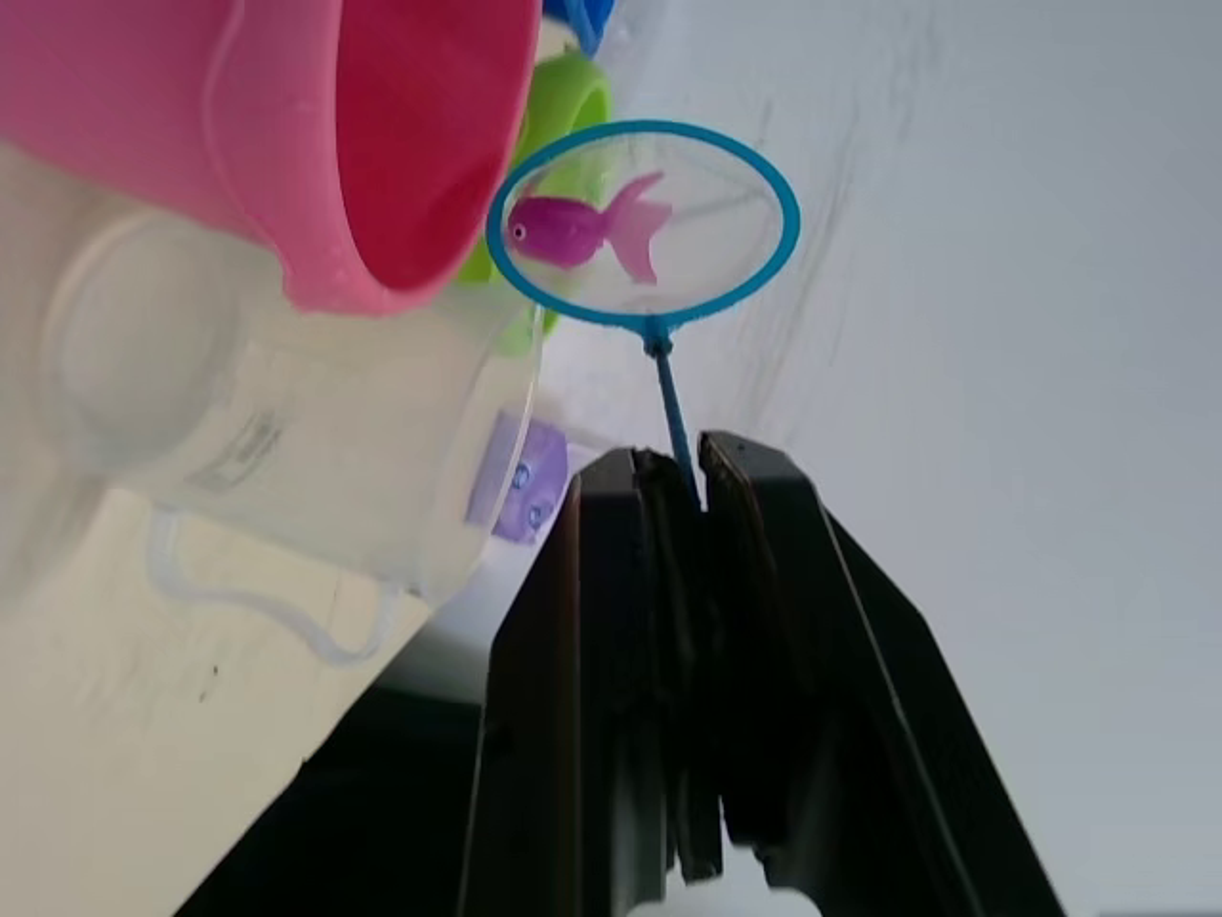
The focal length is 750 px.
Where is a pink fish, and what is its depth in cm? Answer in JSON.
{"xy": [575, 228], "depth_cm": 18.0}
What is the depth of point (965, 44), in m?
0.57
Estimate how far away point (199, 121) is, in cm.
12.8
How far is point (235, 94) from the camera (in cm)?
12.4
